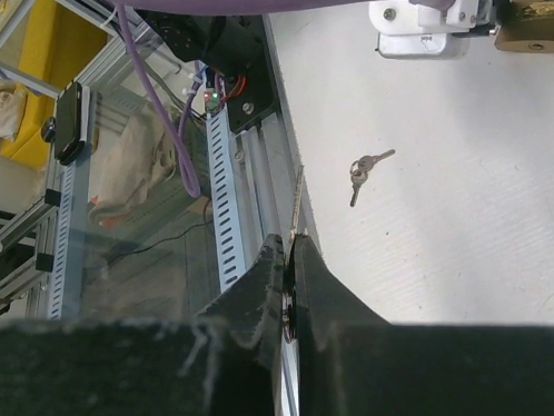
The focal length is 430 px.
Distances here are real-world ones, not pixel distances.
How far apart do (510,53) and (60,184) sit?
75.7cm

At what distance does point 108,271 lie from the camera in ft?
2.40

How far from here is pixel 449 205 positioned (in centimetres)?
31.5

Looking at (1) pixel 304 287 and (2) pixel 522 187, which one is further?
(2) pixel 522 187

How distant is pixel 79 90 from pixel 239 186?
0.53 m

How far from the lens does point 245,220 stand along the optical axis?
457mm

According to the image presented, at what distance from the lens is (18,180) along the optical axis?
2.58m

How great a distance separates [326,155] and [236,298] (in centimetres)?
32.9

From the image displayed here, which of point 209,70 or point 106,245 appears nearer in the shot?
point 209,70

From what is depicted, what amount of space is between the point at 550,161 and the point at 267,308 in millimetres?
272

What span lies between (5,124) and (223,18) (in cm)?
241.8

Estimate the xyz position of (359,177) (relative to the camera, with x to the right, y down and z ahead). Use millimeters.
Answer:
(72, -27, 373)

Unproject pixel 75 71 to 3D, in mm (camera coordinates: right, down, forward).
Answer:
(-1245, -841, 2677)

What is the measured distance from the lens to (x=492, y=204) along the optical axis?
0.969 ft

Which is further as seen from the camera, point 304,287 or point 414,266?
point 414,266

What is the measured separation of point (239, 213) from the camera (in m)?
0.47

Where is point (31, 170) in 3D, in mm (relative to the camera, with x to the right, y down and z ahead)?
(-1485, -227, 2661)

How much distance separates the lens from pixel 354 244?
360mm

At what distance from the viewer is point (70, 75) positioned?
2643 millimetres

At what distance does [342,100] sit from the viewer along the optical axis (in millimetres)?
414

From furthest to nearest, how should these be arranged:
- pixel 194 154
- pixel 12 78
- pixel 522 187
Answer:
pixel 12 78, pixel 194 154, pixel 522 187

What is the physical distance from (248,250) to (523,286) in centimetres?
25.4

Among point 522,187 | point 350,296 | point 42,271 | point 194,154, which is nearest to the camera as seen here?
point 350,296
